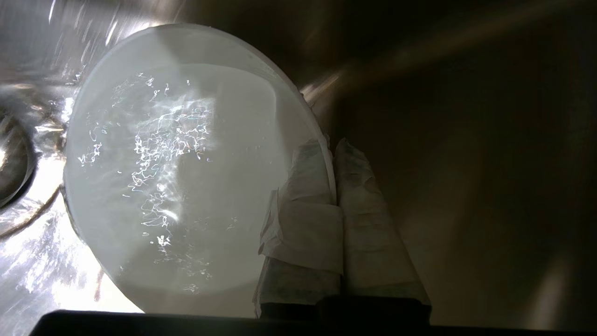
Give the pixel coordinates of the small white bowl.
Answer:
(181, 172)

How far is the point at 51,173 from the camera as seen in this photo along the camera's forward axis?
20.3 cm

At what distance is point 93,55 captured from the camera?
0.212 meters

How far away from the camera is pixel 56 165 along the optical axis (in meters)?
0.204

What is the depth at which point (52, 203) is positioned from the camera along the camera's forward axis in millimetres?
204

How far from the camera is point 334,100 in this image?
0.810ft

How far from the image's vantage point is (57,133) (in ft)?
0.666
